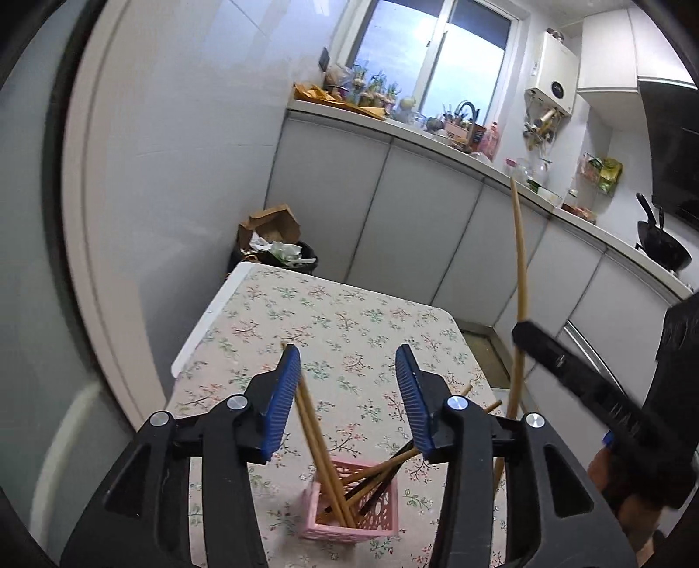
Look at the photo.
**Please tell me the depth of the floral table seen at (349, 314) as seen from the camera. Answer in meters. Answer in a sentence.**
The distance from the camera to the floral table seen at (349, 314) is 0.594 m.

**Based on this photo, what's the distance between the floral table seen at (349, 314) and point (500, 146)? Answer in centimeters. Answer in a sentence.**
The Euclidean distance from the floral table seen at (349, 314) to point (500, 146) measures 150.9 cm.

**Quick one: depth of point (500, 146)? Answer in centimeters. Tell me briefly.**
The distance between the lens and point (500, 146) is 132.0 cm.

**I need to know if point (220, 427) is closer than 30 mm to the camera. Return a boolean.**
False

